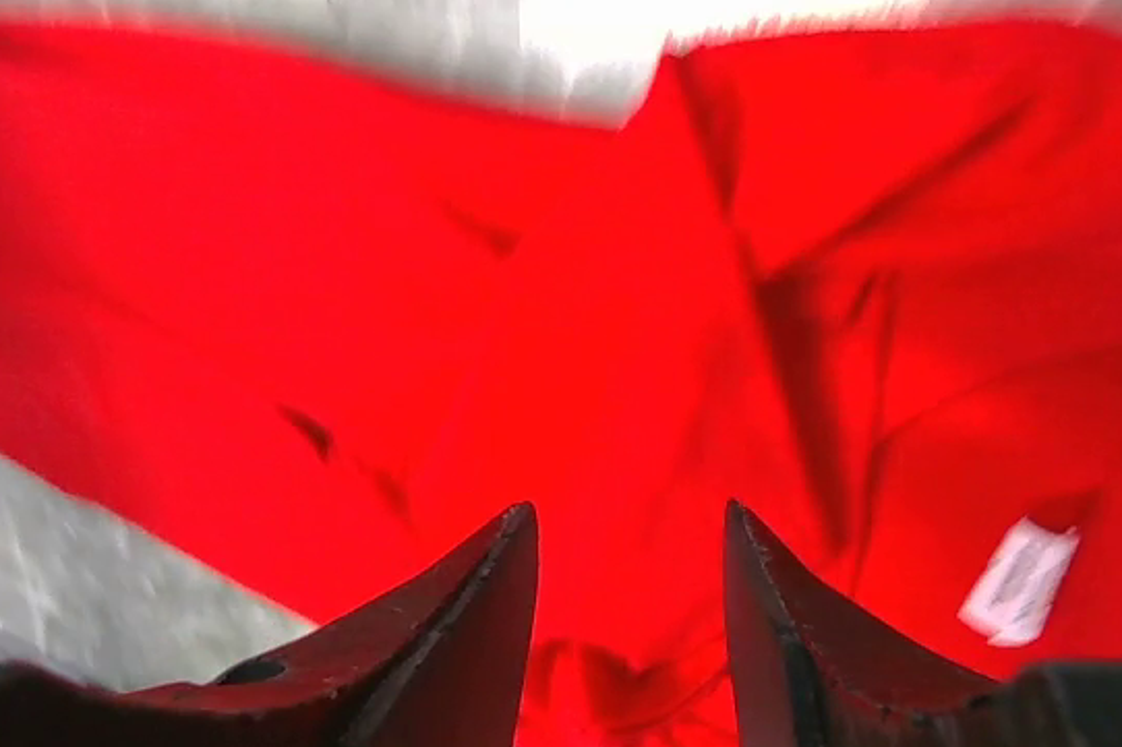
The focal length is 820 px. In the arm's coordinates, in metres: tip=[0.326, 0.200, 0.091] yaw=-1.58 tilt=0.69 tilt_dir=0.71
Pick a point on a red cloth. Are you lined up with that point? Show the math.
Red cloth: pixel (903, 290)
Going straight down, the gripper lands at: (754, 418)
Error right in the image: about 0.030 m
Error up in the image: about 0.031 m
Image right, in the arm's axes = (cos(yaw), sin(yaw)) = (cos(-1.58), sin(-1.58)) = (-0.009, -1.000)
Image up, in the arm's axes = (-sin(yaw), cos(yaw)) = (1.000, -0.009)
Move = error right * image right + error up * image up = 0.030 * (-0.009, -1.000) + 0.031 * (1.000, -0.009) = (0.031, -0.030) m
Target = tip + move = (0.326, 0.200) + (0.031, -0.030) = (0.357, 0.170) m
Distance to move = sqrt(0.031^2 + (-0.030)^2) = 0.043 m
Lined up (within 0.02 m)? 0.043 >= 0.02, so no
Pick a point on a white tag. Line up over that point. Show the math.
White tag: pixel (1009, 603)
Going straight down, the gripper lands at: (754, 418)
Error right in the image: about 0.063 m
Error up in the image: about -0.032 m
Image right, in the arm's axes = (cos(yaw), sin(yaw)) = (cos(-1.58), sin(-1.58)) = (-0.009, -1.000)
Image up, in the arm's axes = (-sin(yaw), cos(yaw)) = (1.000, -0.009)
Move = error right * image right + error up * image up = 0.063 * (-0.009, -1.000) + (-0.032) * (1.000, -0.009) = (-0.033, -0.063) m
Target = tip + move = (0.326, 0.200) + (-0.033, -0.063) = (0.293, 0.137) m
Distance to move = sqrt((-0.033)^2 + (-0.063)^2) = 0.071 m
Already lined up (within 0.02 m)? 0.071 >= 0.02, so no
